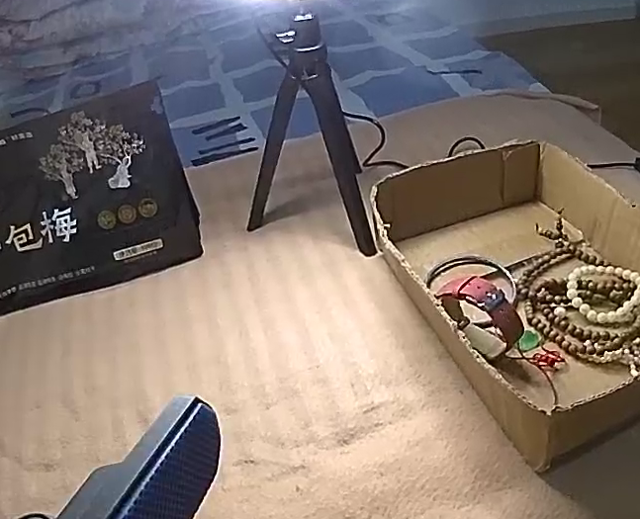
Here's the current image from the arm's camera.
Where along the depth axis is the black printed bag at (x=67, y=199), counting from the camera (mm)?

511 millimeters, roughly.

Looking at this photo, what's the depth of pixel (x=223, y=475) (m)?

The camera is 0.366 meters from pixel (x=223, y=475).

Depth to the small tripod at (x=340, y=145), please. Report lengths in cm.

Estimated at 50.5 centimeters.

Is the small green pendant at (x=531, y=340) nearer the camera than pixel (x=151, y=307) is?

Yes.

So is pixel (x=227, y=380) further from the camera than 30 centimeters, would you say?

Yes.

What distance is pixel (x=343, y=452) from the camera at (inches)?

Approximately 14.4 inches.

